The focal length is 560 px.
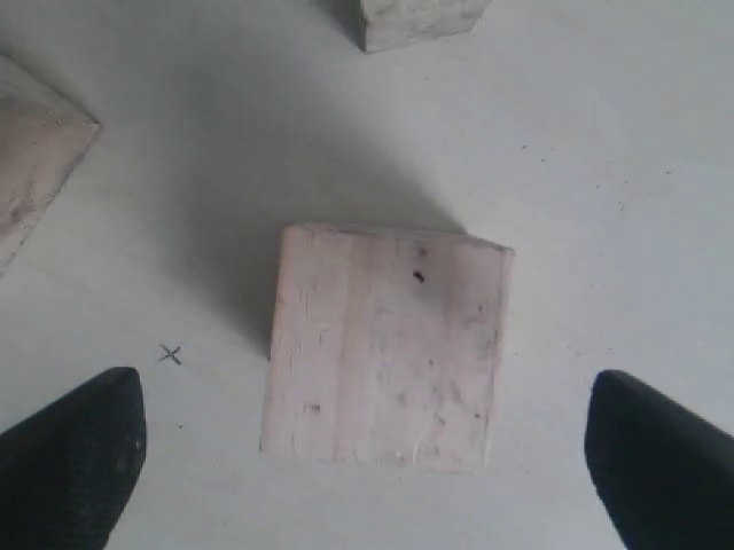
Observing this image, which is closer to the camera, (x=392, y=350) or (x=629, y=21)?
(x=392, y=350)

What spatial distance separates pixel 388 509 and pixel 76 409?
155 mm

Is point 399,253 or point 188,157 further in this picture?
point 188,157

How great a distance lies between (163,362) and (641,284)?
0.594ft

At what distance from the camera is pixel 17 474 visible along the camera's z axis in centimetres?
7.9

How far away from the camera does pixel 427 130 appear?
20.6cm

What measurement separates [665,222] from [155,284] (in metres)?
0.19

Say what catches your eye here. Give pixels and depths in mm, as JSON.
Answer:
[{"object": "small pencilled cross", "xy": [170, 356], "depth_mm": 214}]

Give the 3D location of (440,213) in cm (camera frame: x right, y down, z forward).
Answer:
(2.8, -1.5, 20.9)

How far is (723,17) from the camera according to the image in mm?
205

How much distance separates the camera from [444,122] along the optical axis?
206 mm

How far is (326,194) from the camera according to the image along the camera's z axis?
0.21 meters

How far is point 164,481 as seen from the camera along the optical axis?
21.9 centimetres

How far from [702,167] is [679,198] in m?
0.01

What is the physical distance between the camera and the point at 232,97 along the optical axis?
0.672 feet

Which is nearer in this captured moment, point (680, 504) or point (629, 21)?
point (680, 504)

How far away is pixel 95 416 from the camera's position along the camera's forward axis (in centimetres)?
9.9

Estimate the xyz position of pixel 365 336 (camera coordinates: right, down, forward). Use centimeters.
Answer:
(0.0, 2.1, 14.1)
